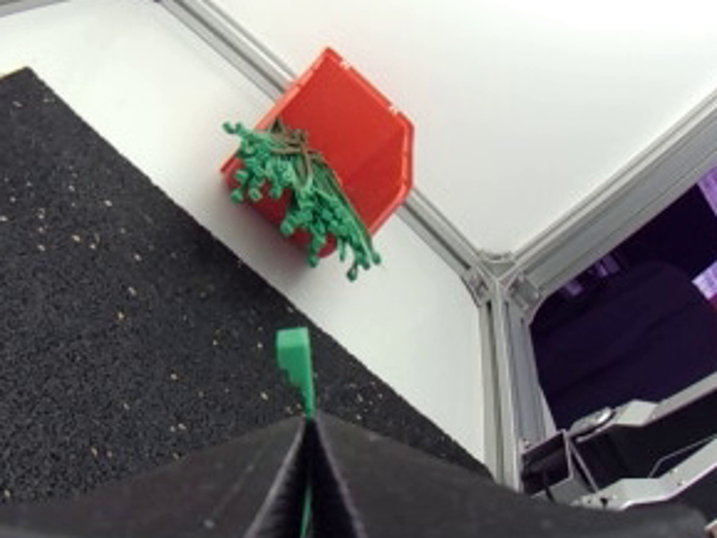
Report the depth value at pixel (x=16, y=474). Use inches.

8.6 inches.

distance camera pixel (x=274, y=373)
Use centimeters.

Its depth is about 40.3 centimeters.

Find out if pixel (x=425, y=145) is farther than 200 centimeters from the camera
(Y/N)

N.

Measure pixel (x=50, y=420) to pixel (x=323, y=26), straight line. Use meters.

approx 0.636 meters

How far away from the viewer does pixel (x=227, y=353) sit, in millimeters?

Around 380 millimeters.

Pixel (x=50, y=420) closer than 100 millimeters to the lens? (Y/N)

N.

